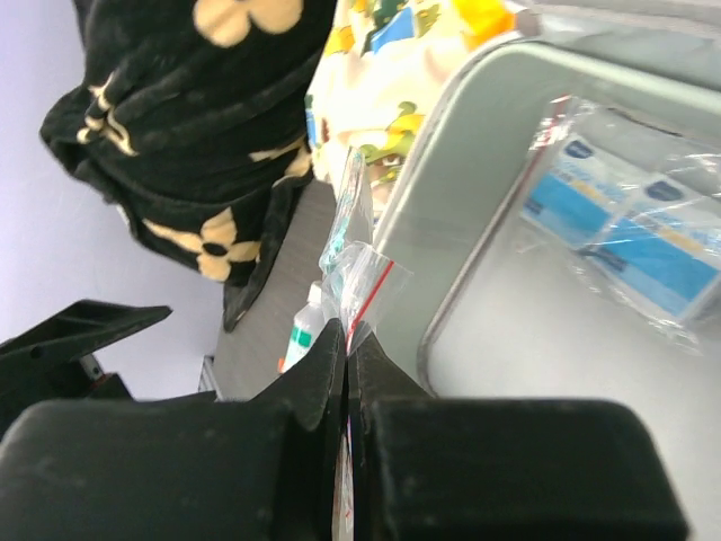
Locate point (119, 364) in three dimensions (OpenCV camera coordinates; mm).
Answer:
(-463, 175, 867)

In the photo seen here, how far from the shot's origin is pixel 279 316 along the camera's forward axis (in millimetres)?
603

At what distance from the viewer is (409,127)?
29.4 centimetres

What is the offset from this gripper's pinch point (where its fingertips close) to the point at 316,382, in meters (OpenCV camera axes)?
(-0.006, 0.004, -0.059)

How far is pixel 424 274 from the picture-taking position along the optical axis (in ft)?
0.93

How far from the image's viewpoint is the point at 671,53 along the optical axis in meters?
0.13

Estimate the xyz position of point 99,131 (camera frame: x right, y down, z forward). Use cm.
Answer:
(-30.7, -17.4, 52.8)

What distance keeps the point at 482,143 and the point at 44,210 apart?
2.508ft

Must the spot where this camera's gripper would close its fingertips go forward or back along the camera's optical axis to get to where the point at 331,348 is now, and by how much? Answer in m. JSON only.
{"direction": "back", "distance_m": 0.037}

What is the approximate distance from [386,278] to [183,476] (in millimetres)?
111

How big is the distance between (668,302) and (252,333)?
591 mm

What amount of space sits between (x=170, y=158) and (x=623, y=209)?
0.47 meters

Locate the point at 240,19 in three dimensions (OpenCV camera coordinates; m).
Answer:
(-0.097, -0.217, 0.373)

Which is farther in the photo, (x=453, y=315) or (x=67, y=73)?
(x=67, y=73)

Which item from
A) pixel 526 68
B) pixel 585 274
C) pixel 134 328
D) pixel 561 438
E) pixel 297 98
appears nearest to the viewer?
pixel 561 438

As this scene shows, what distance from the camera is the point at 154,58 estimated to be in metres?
0.41

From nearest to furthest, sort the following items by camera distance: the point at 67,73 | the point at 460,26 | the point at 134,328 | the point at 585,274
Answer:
1. the point at 585,274
2. the point at 460,26
3. the point at 134,328
4. the point at 67,73

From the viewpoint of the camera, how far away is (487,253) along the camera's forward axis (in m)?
0.28

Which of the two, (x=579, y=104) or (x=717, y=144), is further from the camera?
(x=579, y=104)

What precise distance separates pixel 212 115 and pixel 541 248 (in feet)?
1.18

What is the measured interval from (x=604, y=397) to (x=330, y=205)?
359 millimetres

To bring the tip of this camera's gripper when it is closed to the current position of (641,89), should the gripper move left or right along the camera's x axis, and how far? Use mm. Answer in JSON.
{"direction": "right", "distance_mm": 96}

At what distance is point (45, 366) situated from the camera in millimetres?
278

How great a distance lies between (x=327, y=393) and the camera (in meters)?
0.09

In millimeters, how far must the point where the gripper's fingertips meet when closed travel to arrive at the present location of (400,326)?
158

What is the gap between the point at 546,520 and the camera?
0.03 meters
